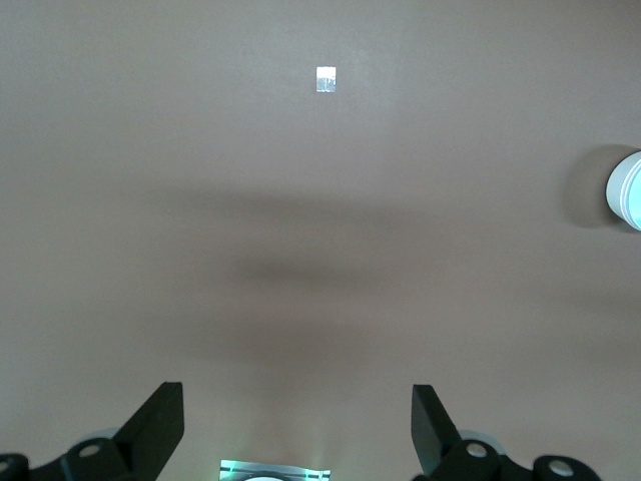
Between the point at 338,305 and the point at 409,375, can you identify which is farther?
the point at 409,375

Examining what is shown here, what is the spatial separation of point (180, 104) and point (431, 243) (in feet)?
1.303

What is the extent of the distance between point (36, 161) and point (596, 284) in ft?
2.760

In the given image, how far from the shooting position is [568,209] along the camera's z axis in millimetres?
562

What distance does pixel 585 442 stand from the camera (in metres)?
0.694

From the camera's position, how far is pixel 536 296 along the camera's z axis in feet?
1.983

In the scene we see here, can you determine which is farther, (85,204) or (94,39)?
(85,204)

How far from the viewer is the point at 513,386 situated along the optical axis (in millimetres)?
654

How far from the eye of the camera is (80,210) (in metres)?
0.549

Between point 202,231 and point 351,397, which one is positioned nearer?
point 202,231

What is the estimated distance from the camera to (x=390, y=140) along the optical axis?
0.528m

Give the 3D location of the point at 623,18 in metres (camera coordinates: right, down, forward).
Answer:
(0.378, -0.285, 0.488)

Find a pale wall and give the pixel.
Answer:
[627,190]

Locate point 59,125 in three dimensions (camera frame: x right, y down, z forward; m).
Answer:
(-0.353, -0.159, 0.514)

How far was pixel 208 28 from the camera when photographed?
48.3cm

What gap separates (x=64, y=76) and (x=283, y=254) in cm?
36.8

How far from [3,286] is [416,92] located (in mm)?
665

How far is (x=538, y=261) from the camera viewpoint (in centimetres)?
58.6
